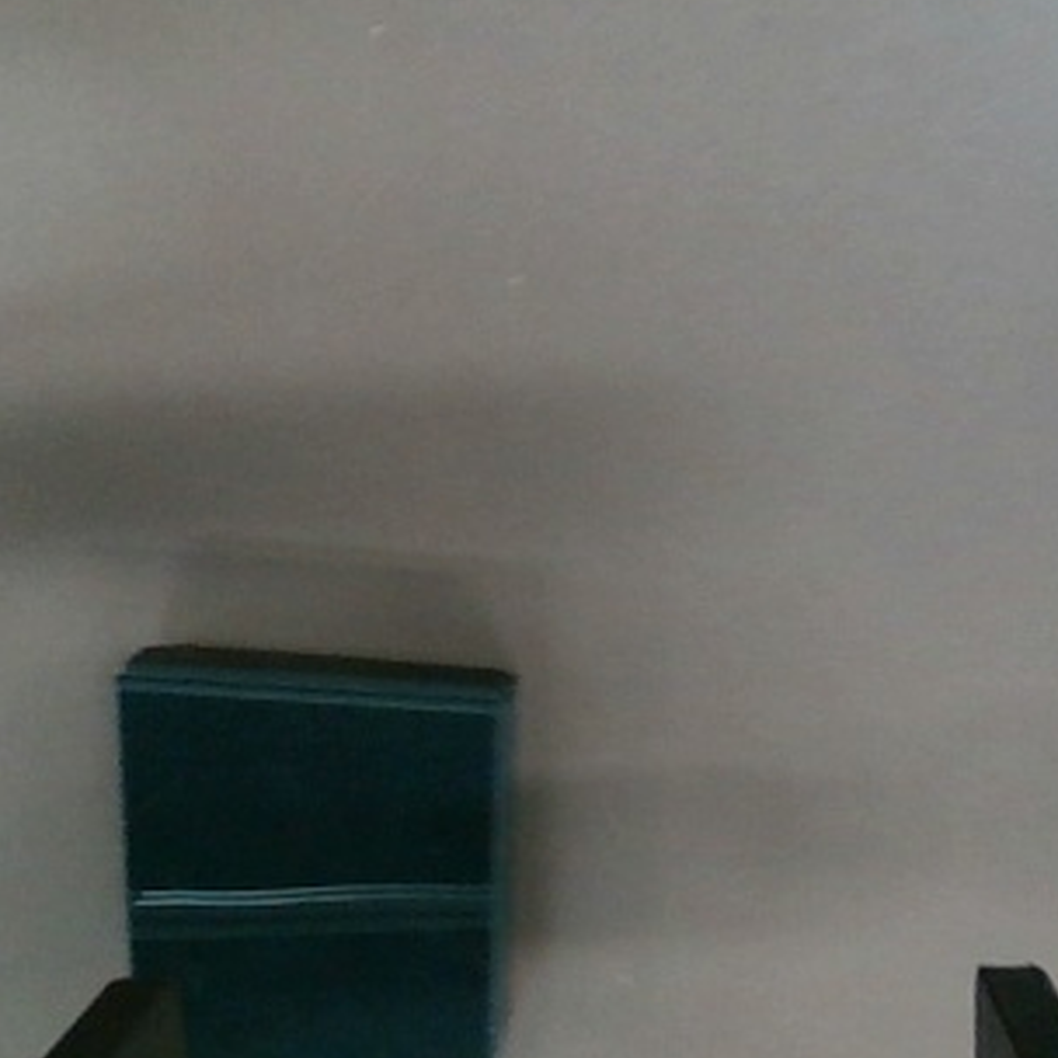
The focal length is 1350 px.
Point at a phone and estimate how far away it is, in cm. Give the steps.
Position in the image: (318, 868)
Endpoints: (128, 858), (510, 884)
Apparent size = sqrt((510 - 128)^2 + (884 - 858)^2) = 383 px
Real size ≈ 7.1 cm
Depth = focal length * real size / apparent size = 1350 * 7.1 / 383 = 25.0 cm
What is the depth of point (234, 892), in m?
0.248
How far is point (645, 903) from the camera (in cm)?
26.3
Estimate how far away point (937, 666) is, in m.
0.249
